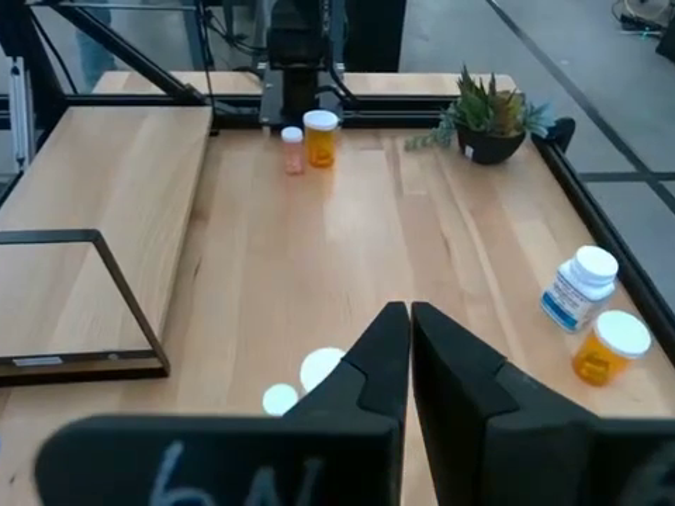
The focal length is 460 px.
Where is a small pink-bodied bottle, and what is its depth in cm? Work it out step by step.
Location: (294, 153)
Opposite edges: (292, 126), (294, 174)
Size in pixels = √((294 − 292)² + (174 − 126)²) = 48 px
Actual size ≈ 6.6 cm
Distance = focal length × actual size / size in pixels = 460 × 6.6 / 48 = 63.2 cm
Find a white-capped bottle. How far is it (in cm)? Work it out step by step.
Location: (578, 294)
Opposite edges: (551, 316), (612, 256)
Size in pixels = √((612 − 551)² + (316 − 256)²) = 86 px
Actual size ≈ 8.8 cm
Distance = focal length × actual size / size in pixels = 460 × 8.8 / 86 = 47.1 cm
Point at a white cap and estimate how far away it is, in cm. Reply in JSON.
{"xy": [622, 332], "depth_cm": 39.7}
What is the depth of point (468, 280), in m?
0.517
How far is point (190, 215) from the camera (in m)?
0.564
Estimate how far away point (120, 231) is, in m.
0.476
